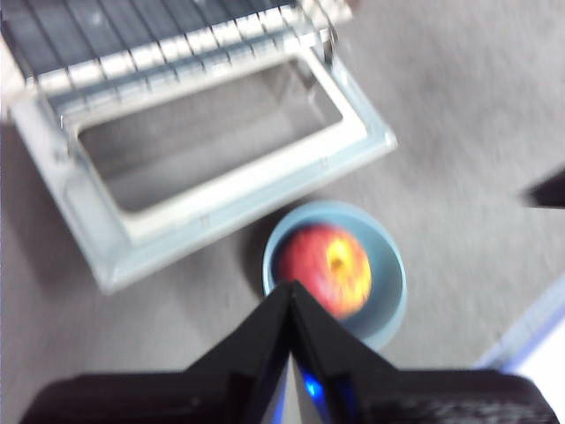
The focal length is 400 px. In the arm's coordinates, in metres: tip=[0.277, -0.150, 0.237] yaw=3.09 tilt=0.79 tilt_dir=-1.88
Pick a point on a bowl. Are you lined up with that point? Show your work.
Bowl: pixel (377, 320)
Going straight down, the gripper lands at: (222, 355)
Error right in the image ≈ 0.118 m
Error up in the image ≈ 0.025 m
Image right, in the arm's axes = (cos(yaw), sin(yaw)) = (cos(3.09), sin(3.09)) = (-0.999, 0.052)
Image up, in the arm's axes = (-sin(yaw), cos(yaw)) = (-0.052, -0.999)
Move = error right × image right + error up × image up = 0.118 × (-0.999, 0.052) + 0.025 × (-0.052, -0.999) = (-0.119, -0.019) m
Goal = tip + move = (0.277, -0.150) + (-0.119, -0.019) = (0.158, -0.169) m
Distance to move = √((-0.119)² + (-0.019)²) = 0.121 m
Lined up (within 0.02 m)? 0.121 ≥ 0.02, so no
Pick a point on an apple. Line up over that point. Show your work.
Apple: pixel (322, 256)
Going straight down, the gripper lands at: (222, 355)
Error right in the image ≈ 0.066 m
Error up in the image ≈ 0.068 m
Image right, in the arm's axes = (cos(yaw), sin(yaw)) = (cos(3.09), sin(3.09)) = (-0.999, 0.052)
Image up, in the arm's axes = (-sin(yaw), cos(yaw)) = (-0.052, -0.999)
Move = error right × image right + error up × image up = 0.066 × (-0.999, 0.052) + 0.068 × (-0.052, -0.999) = (-0.069, -0.065) m
Goal = tip + move = (0.277, -0.150) + (-0.069, -0.065) = (0.208, -0.215) m
Distance to move = √((-0.069)² + (-0.065)²) = 0.095 m
Lined up before the move (within 0.02 m)? 0.095 ≥ 0.02, so no
